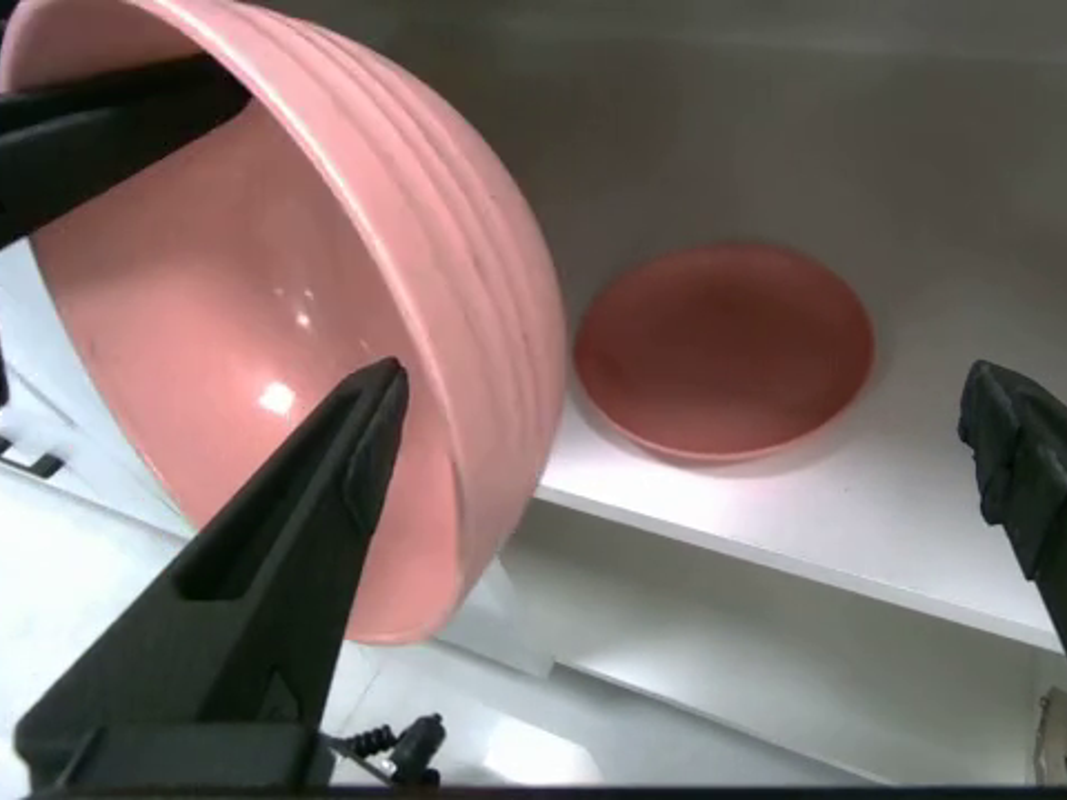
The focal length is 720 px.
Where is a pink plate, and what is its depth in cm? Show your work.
Position in the image: (719, 354)
Edges: (582, 385), (870, 321)
Apparent size = √((870 - 582)² + (385 - 321)²) = 295 px
True size ≈ 15.1 cm
Distance = focal length · true size / apparent size = 720 · 15.1 / 295 = 36.9 cm
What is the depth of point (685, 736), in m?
0.633
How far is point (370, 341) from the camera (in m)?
0.205
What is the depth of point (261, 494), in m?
0.088
